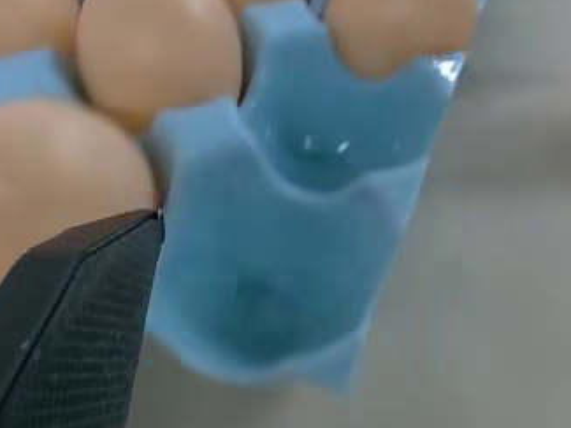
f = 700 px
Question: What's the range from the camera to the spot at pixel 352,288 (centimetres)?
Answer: 13.7 centimetres

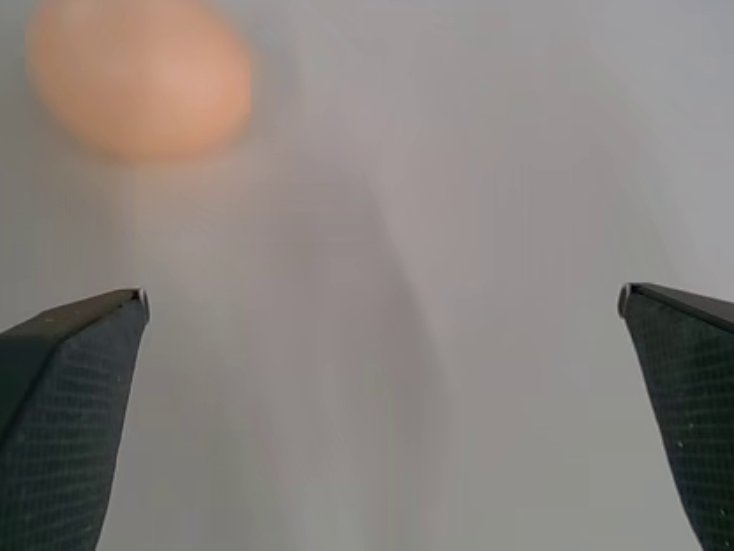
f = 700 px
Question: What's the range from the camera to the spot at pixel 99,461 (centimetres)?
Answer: 8.4 centimetres

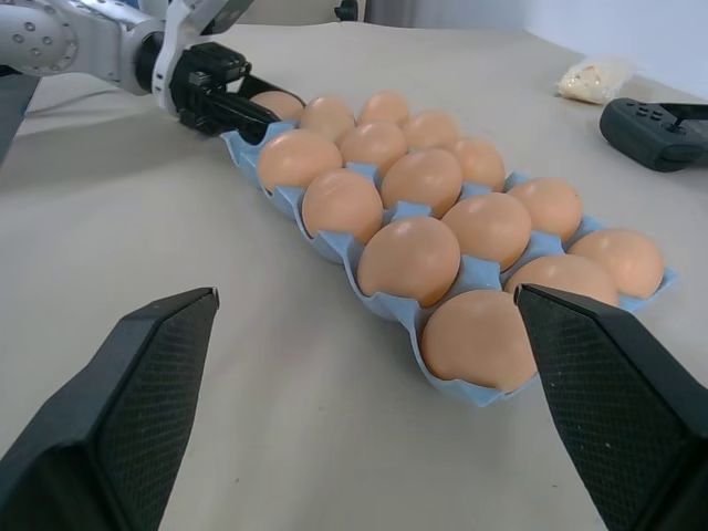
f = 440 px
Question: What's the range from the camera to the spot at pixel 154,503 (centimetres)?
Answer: 6.9 centimetres

